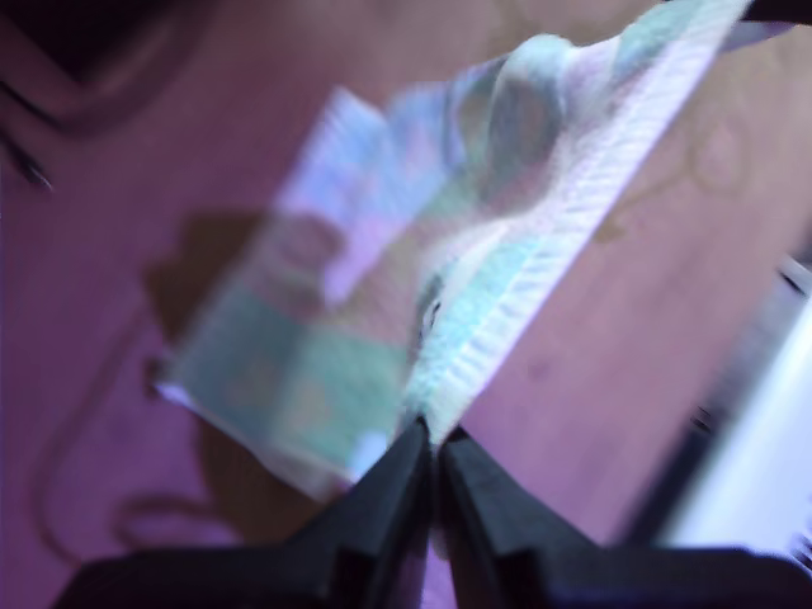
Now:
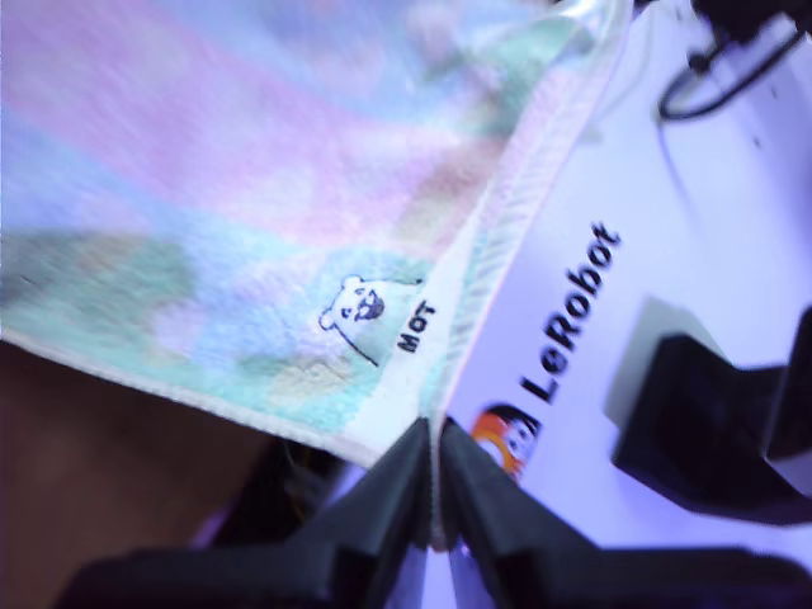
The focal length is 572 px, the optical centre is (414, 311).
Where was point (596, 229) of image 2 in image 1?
out of view
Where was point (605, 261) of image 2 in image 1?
out of view
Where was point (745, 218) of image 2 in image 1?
out of view
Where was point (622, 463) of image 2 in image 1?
out of view
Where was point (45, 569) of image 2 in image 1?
out of view
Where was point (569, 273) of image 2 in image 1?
out of view
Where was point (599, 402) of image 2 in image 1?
out of view
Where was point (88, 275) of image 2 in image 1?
hidden
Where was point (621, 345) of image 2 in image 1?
out of view
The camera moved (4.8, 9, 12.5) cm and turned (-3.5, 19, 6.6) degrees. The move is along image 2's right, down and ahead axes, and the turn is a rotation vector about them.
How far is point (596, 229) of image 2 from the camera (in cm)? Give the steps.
In image 1: out of view, so can't triangulate
Estimated depth ~ 32.6 cm
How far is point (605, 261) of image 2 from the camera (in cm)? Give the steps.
In image 1: out of view, so can't triangulate
Estimated depth ~ 32.3 cm
